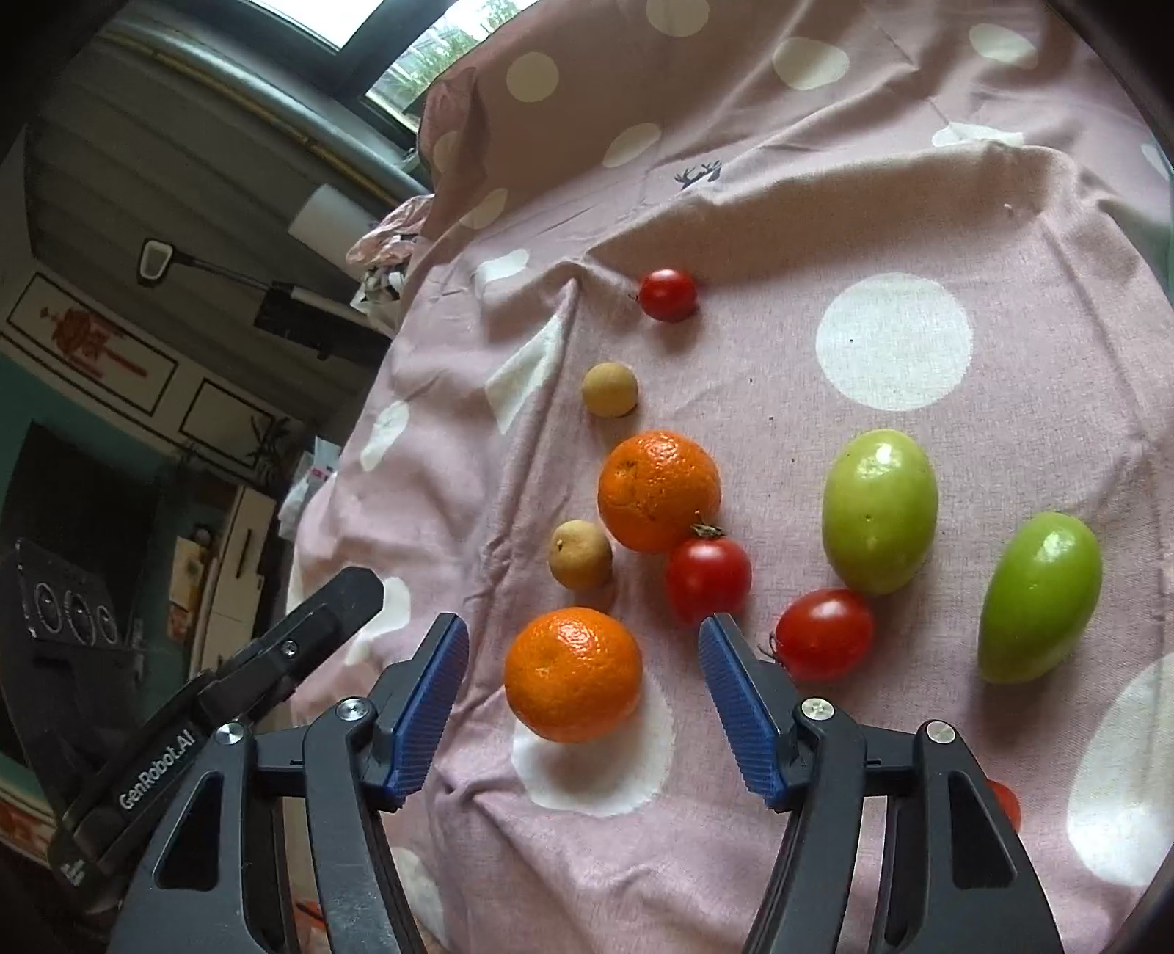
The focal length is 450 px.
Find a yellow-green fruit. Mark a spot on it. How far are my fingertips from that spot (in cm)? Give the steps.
Where the fingertips would meet: pixel (589, 628), depth ≈ 12.9 cm
Yellow-green fruit: pixel (580, 548), depth ≈ 16.6 cm
Forward = object depth - fingertip depth = 16.6 - 12.9 = 3.7 cm
Right of the fingertips ≈ -0.3 cm
Down from the fingertips ≈ -2.0 cm
Straight-line distance = √(forward² + right² + down²) = √(3.7² + (-0.3)² + (-2.0)²) = 4.2 cm
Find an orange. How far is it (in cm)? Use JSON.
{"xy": [572, 667], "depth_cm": 12.5}
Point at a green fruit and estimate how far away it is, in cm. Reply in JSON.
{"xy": [882, 488], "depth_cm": 9.7}
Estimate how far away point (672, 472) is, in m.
0.14
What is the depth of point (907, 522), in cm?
9.2
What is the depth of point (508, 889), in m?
0.12
